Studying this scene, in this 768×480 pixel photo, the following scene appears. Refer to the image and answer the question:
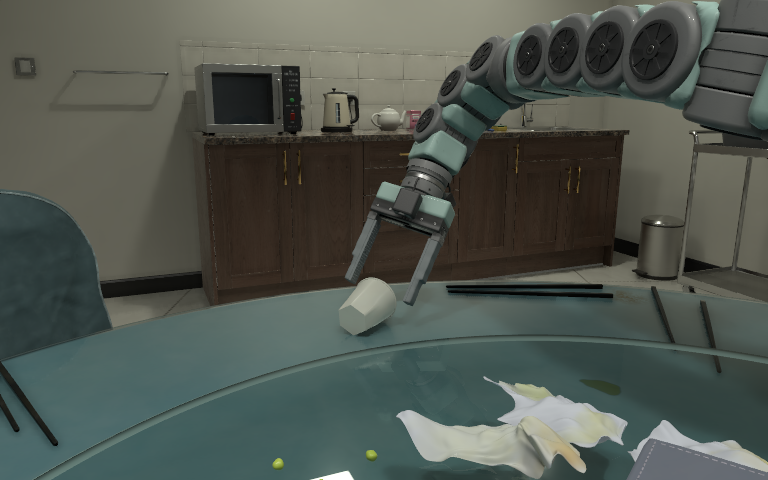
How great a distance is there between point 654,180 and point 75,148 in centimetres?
359.2

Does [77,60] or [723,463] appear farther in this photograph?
[77,60]

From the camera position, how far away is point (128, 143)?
318.3cm

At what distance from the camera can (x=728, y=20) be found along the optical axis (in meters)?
0.458

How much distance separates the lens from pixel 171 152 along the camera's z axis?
3.277 m

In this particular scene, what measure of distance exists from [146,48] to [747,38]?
10.514 feet

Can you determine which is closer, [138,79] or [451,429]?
[451,429]

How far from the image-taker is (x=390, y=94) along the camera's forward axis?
12.143ft

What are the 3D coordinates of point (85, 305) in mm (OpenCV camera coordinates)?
(-537, 118, 1056)

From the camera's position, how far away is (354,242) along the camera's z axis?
3.190m

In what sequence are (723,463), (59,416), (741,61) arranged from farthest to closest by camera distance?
1. (59,416)
2. (741,61)
3. (723,463)

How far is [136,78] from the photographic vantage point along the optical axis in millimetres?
3131

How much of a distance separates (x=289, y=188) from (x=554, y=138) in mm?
1657

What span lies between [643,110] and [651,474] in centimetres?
421.5

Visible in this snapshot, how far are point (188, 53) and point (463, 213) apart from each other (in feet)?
5.804

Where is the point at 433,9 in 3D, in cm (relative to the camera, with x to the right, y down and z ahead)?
(31.2, -145.3, 369.9)

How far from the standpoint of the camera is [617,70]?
21.97 inches

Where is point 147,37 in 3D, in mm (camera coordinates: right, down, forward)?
(-1254, -1073, 3111)

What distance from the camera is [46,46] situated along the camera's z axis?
294.5cm

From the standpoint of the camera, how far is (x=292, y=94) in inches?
118.63

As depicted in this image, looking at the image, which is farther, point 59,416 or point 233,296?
point 233,296

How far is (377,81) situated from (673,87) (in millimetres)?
3276

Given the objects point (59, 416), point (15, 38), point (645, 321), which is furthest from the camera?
point (15, 38)
